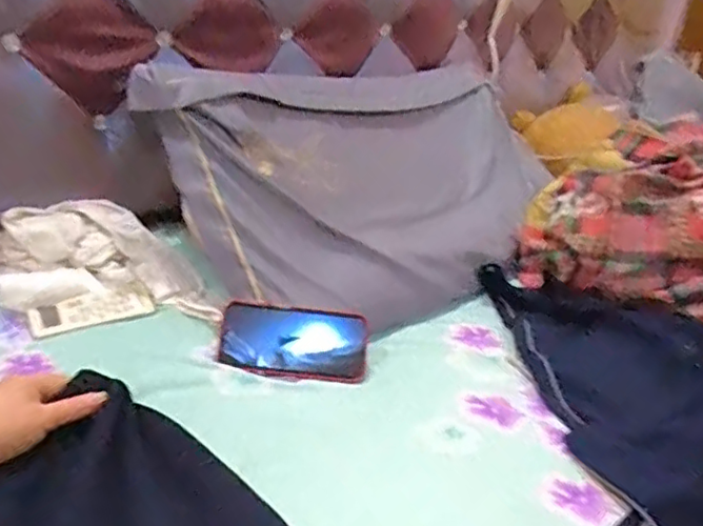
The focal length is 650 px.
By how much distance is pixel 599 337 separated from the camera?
783 mm

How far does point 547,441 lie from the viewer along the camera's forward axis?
0.64m

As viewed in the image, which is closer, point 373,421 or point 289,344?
point 373,421

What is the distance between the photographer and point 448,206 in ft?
3.31

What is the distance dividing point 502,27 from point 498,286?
0.71 m

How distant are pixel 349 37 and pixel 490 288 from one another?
1.659ft

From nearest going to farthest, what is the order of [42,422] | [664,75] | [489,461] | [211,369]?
1. [42,422]
2. [489,461]
3. [211,369]
4. [664,75]

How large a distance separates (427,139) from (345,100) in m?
0.15

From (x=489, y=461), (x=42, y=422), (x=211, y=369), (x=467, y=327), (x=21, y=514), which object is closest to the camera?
(x=21, y=514)

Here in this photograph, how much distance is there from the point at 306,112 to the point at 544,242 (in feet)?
1.29

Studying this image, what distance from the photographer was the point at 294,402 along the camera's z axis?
0.67 meters

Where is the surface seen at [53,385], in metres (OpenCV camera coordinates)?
(-0.260, 0.107, 0.568)

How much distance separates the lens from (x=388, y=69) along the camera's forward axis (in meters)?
1.18

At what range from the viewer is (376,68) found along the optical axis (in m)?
1.16

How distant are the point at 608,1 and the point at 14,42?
1.31m

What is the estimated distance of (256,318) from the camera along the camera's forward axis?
0.72 m

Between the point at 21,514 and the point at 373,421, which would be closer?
the point at 21,514

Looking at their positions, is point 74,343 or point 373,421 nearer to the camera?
point 373,421

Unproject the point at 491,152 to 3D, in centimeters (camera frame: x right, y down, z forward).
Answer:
(23.7, -18.7, 110.1)

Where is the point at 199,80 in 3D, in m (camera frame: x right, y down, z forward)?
(-0.185, -0.223, 0.795)

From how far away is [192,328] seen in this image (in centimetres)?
75.0

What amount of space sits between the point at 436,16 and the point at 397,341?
0.69m

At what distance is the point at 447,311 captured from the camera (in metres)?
0.85
